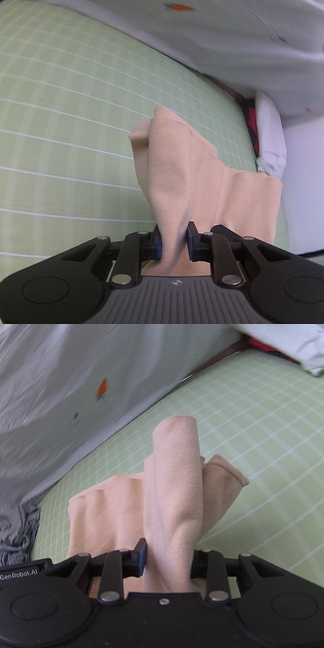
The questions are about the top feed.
Q1. Checking: how far is the white pillow at <271, 139> from my camera right now?
A: 62.5 centimetres
B: 101.8 centimetres
A1. A

Q2. In three-dimensional space, how far apart are the white pillow at <271, 139> and the peach garment at <176, 169>?
A: 35.8 centimetres
B: 19.6 centimetres
C: 10.8 centimetres
D: 65.3 centimetres
A2. D

Q3. how far between the white quilt at <251, 37> and the point at <268, 271>
A: 53.2 centimetres
B: 142.2 centimetres
C: 87.0 centimetres
A3. A

Q4. How far does the camera sit from the peach garment at <176, 169>?
A: 19.1 centimetres
B: 12.6 centimetres
A4. B

Q5. Estimate how far from the lens the point at <268, 271> is.
A: 5.5 centimetres
B: 2.6 centimetres
A5. A

